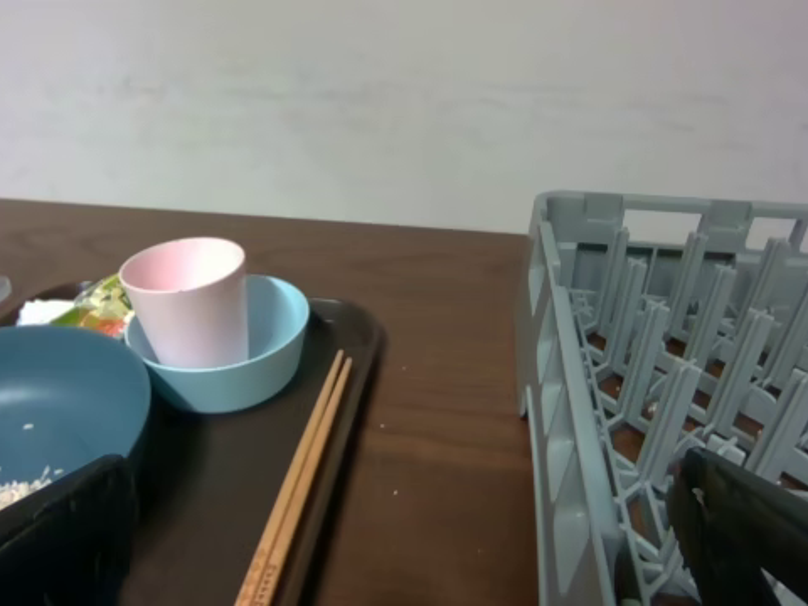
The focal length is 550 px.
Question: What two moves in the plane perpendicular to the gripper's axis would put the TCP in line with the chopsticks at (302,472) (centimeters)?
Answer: Left by 5.3 centimeters; down by 14.7 centimeters

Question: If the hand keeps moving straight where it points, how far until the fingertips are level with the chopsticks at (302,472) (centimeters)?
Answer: Approximately 17.0 centimeters

